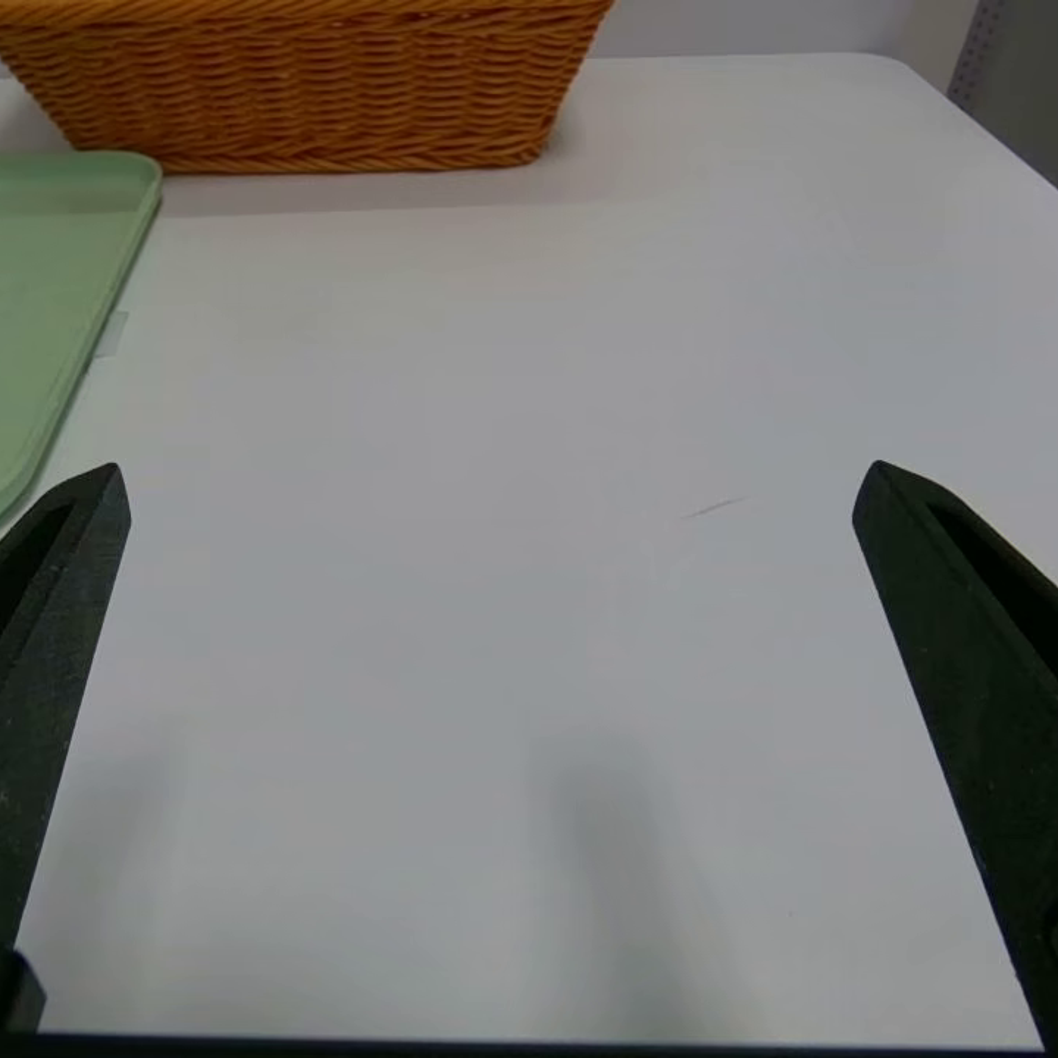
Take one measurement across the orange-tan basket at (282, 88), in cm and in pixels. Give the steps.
Physical span ≈ 24.0 cm
Opposite edges: (25, 87), (569, 87)
Span in the image = 569 − 25 = 544 px
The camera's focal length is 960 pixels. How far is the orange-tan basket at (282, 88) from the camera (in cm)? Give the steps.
Distance = focal length × physical span / span in the image = 960 × 24.0 / 544 = 42.4 cm
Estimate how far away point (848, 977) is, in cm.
17.3
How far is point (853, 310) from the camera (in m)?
0.35
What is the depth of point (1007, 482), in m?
0.27
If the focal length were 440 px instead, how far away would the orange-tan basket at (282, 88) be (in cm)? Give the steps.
Distance = focal length × physical span / span in the image = 440 × 24.0 / 544 = 19.4 cm
